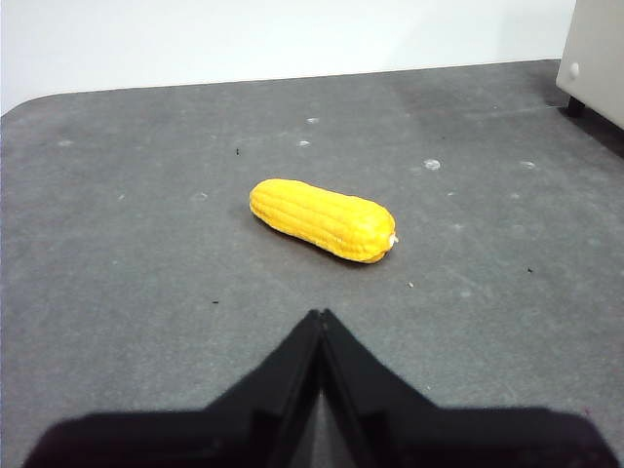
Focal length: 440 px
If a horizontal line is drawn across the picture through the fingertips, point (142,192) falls above it.
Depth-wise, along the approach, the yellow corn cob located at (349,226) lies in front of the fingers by 7.1in.
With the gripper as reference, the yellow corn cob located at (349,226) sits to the right.
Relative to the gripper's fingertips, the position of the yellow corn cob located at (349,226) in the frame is higher.
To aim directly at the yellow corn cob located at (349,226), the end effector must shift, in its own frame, down.
